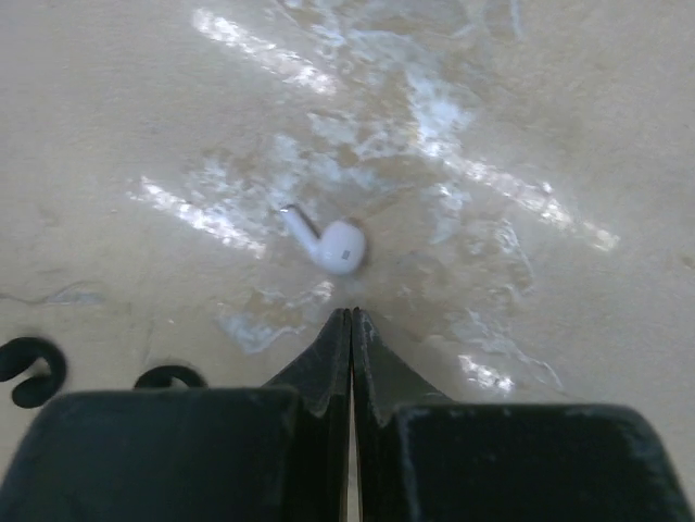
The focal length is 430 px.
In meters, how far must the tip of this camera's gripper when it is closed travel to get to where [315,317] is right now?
0.01

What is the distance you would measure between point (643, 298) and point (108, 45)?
20.0cm

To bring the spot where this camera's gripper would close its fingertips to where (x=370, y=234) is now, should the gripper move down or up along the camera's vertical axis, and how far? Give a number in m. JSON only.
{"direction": "up", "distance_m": 0.029}

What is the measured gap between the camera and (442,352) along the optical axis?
151 mm

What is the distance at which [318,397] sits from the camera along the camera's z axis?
7.5 centimetres

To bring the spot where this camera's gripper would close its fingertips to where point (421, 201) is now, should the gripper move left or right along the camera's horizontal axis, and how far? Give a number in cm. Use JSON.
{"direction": "right", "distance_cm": 2.3}

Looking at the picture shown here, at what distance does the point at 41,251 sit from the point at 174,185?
0.06m

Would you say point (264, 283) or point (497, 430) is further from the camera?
point (264, 283)

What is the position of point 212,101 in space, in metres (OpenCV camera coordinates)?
(-0.049, -0.056, 0.144)

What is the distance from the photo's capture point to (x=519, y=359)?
149 millimetres

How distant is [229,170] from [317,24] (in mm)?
56

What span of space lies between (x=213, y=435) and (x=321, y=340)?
0.08 meters

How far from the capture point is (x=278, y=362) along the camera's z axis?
0.520 feet

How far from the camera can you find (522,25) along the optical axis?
130 millimetres

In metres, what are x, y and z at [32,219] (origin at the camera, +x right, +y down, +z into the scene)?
(-0.122, -0.018, 0.159)

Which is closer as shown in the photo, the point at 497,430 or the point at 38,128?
the point at 497,430

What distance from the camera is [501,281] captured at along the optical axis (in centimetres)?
14.5

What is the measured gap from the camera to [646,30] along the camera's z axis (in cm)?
12.7

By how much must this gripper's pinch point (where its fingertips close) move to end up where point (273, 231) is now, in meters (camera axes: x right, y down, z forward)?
(-0.028, -0.031, 0.000)

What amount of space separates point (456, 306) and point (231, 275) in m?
0.08

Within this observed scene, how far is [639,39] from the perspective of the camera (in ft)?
0.42

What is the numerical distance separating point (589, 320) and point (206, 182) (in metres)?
0.14

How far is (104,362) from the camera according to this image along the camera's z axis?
0.17 metres

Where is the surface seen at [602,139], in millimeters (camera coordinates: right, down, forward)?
(78, -40, 134)

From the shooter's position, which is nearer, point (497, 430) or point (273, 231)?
point (497, 430)
